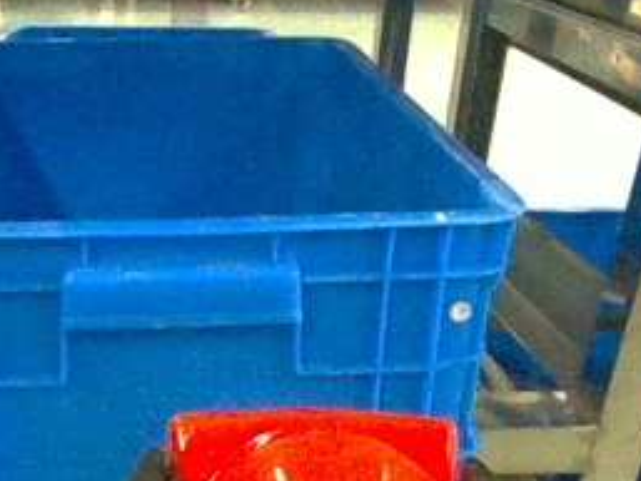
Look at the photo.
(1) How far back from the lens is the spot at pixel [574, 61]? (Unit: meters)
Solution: The spot at pixel [574, 61] sits about 0.987 m away.
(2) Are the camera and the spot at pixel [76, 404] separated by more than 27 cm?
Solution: yes
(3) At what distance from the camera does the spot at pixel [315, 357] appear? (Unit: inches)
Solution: Roughly 18.7 in.
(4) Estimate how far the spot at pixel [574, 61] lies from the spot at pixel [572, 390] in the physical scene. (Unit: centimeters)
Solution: Straight line: 43.0 cm.
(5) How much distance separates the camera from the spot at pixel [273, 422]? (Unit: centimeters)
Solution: Estimated at 9.3 cm.
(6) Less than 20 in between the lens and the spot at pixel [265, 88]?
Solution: no
